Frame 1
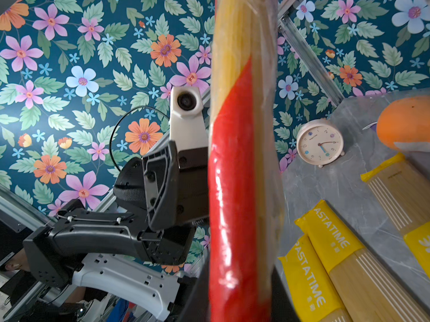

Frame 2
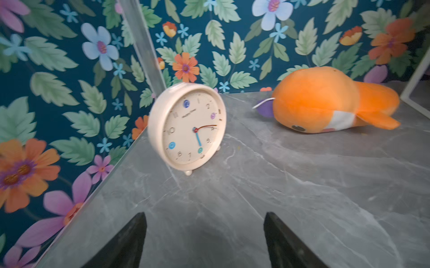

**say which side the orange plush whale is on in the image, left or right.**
right

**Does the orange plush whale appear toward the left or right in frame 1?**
right

